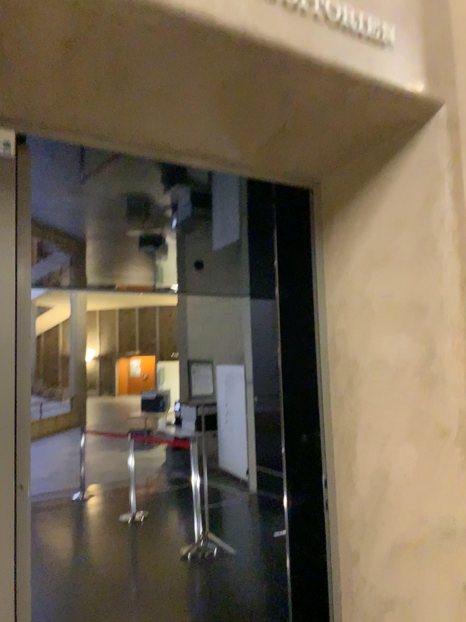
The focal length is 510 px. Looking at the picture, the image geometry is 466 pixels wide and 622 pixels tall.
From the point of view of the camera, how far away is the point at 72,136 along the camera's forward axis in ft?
6.38

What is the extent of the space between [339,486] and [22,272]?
168 cm

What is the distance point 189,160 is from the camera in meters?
2.25

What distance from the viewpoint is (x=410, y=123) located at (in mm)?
2205

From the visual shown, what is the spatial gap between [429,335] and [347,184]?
0.81 metres

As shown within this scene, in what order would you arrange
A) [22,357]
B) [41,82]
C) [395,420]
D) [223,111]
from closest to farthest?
[41,82], [22,357], [223,111], [395,420]

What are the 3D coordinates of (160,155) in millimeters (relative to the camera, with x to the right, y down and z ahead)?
(-300, -621, 2154)

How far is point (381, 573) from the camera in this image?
88.4 inches

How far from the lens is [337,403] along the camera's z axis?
7.95 ft

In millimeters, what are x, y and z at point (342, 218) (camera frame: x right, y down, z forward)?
(525, -407, 2455)

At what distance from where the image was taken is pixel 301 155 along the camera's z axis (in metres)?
2.39

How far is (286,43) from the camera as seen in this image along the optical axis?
5.66 ft

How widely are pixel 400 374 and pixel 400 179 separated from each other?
845mm

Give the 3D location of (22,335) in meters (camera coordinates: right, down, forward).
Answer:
(-0.76, 0.11, 1.87)

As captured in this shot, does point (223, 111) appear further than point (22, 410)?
Yes

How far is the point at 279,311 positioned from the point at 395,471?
100cm

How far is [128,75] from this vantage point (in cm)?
174

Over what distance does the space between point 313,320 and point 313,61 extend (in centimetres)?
118

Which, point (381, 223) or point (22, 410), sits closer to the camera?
point (22, 410)

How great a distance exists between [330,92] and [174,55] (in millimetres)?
636

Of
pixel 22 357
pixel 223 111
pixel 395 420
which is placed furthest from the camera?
pixel 395 420

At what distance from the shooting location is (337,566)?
2.43 metres
